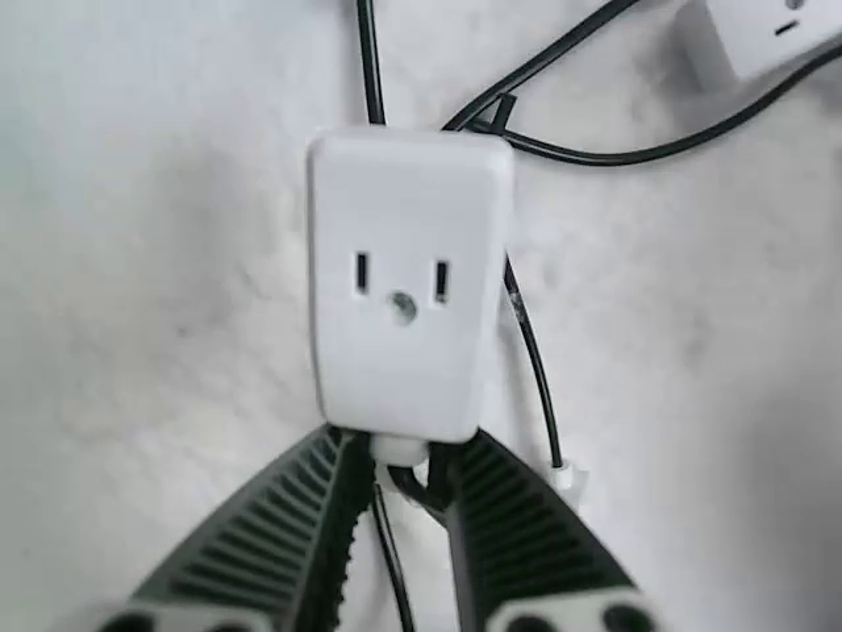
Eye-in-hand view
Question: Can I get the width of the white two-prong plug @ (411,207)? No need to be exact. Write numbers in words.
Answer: Thirty-two millimetres

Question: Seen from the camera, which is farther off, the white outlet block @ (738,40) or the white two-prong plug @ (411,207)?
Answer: The white outlet block

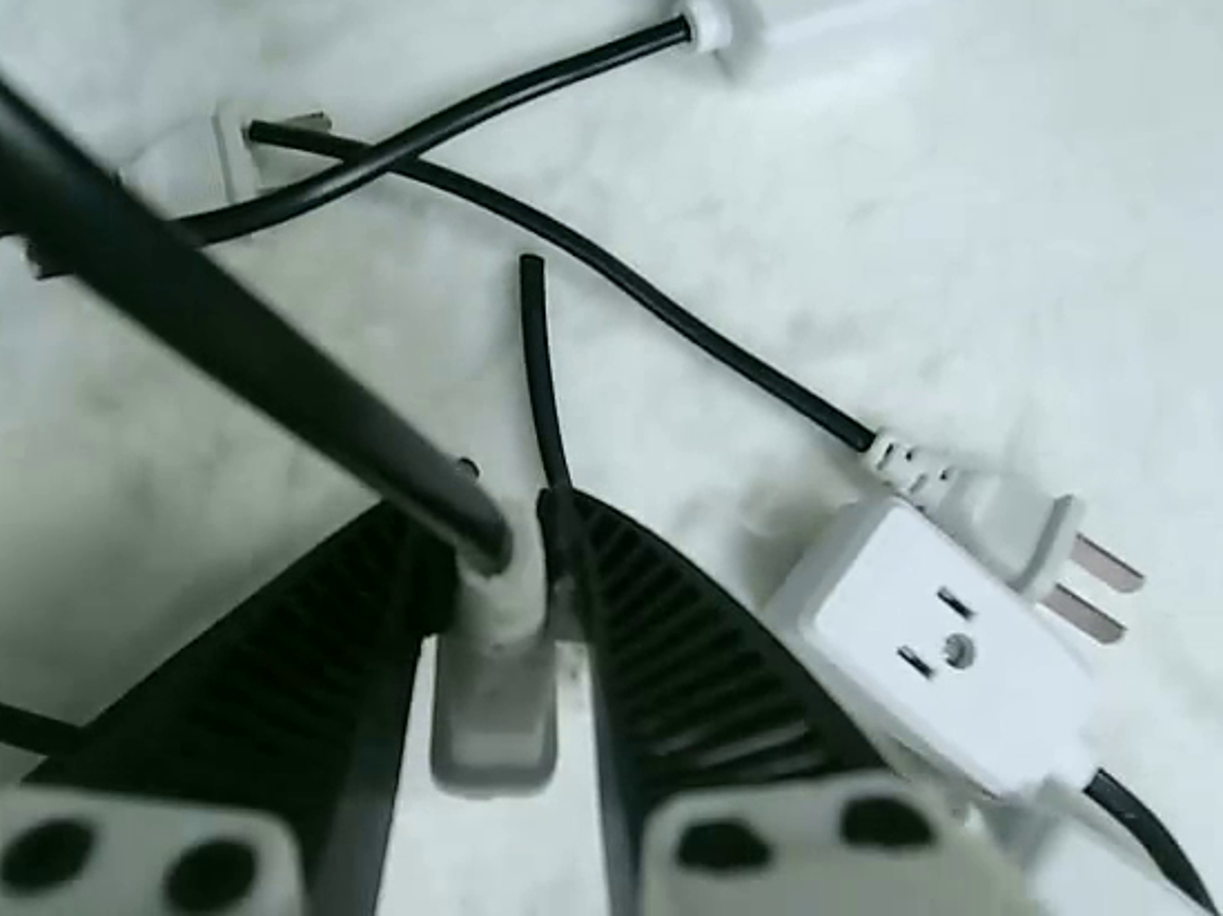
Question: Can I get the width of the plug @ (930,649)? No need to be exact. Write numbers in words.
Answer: Thirty-one millimetres

